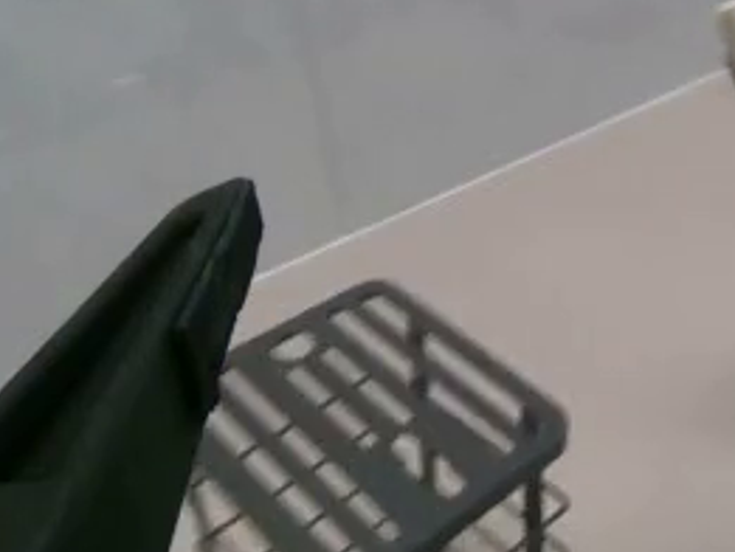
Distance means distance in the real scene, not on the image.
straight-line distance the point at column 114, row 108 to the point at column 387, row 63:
24.0 centimeters.
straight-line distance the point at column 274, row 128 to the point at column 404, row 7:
16.0 centimeters.
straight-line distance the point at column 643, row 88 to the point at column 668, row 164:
18.3 centimeters.
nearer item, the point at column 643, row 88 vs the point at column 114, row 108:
The point at column 114, row 108.
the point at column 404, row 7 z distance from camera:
81.5 centimeters.
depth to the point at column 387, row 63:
82.5 centimeters.
